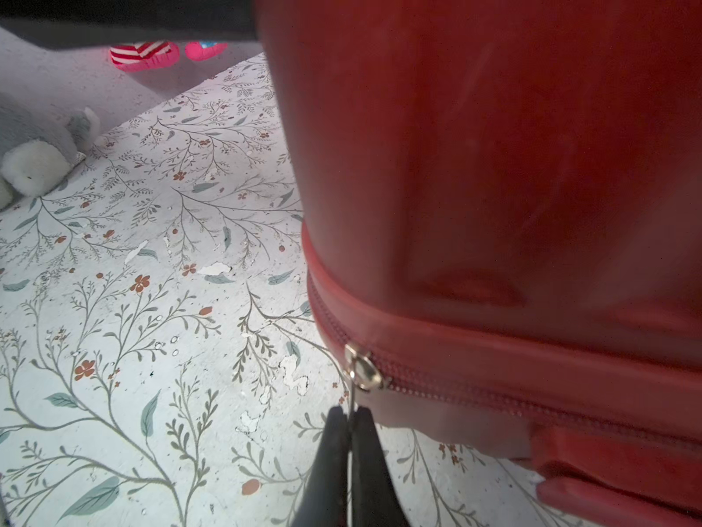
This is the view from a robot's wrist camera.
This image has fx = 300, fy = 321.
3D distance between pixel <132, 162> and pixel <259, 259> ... 29.7 cm
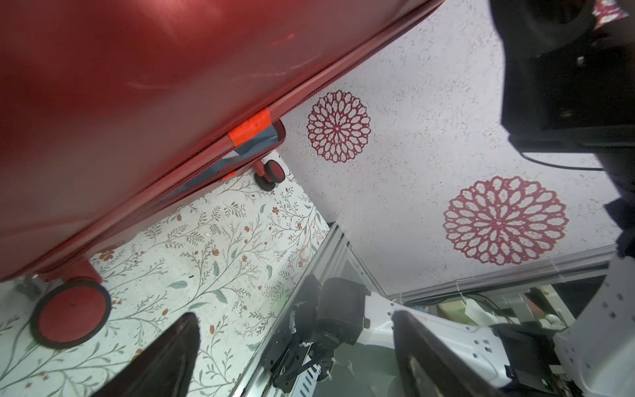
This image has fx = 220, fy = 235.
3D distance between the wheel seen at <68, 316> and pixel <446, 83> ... 66.6 cm
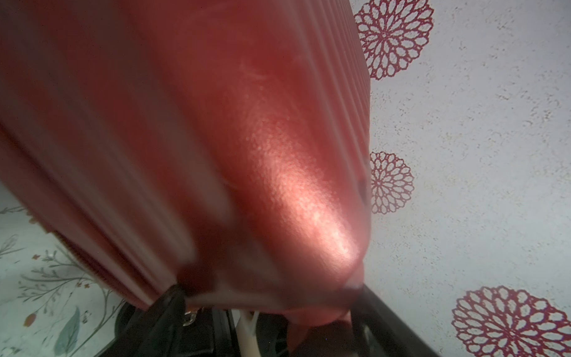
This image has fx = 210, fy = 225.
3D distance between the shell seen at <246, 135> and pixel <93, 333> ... 23.8 cm
